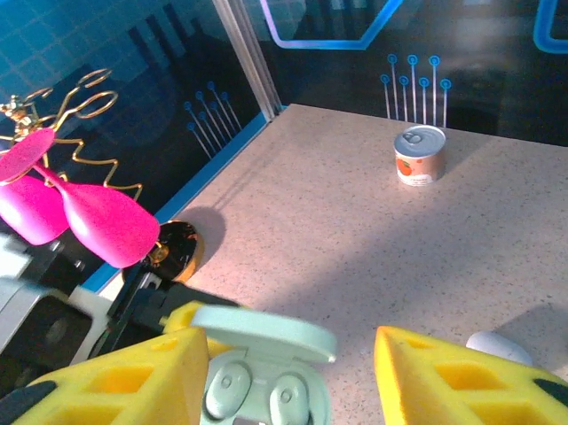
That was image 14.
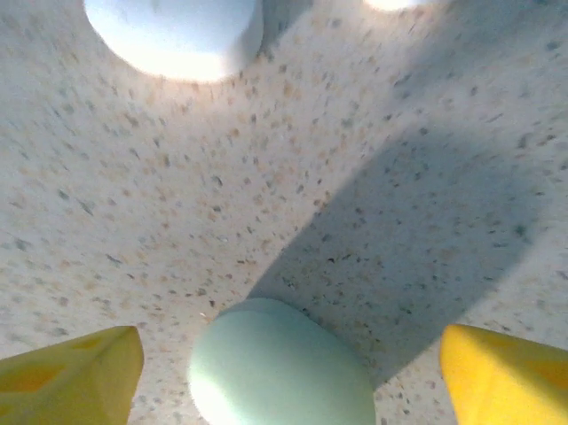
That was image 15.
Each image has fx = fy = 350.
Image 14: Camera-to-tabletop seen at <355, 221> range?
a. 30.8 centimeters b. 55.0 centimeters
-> b
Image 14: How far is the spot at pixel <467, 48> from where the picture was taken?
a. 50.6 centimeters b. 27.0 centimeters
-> a
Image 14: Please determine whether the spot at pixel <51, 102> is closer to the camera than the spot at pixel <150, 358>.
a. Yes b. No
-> b
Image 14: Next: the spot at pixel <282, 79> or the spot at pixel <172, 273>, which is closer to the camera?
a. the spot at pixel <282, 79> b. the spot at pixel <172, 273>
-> b
